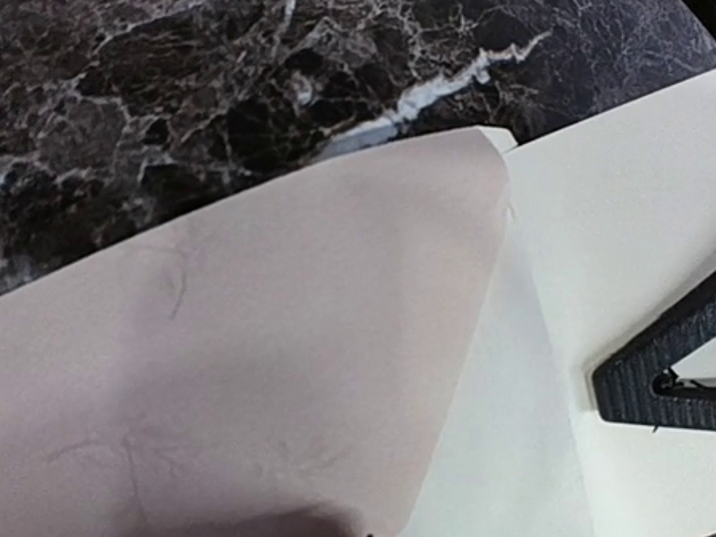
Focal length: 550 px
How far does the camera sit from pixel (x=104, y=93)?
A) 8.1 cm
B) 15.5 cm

A) 8.1 cm

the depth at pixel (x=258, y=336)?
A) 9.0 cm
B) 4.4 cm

A) 9.0 cm

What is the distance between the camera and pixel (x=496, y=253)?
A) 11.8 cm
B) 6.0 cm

A) 11.8 cm

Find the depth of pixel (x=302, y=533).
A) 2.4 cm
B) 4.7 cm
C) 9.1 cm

C) 9.1 cm

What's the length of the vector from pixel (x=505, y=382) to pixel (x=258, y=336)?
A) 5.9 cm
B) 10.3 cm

A) 5.9 cm

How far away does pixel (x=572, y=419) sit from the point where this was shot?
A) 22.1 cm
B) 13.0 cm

B) 13.0 cm

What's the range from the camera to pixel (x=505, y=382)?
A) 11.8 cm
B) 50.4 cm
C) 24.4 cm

A) 11.8 cm

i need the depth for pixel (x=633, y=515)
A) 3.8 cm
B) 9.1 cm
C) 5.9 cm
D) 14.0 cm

D) 14.0 cm

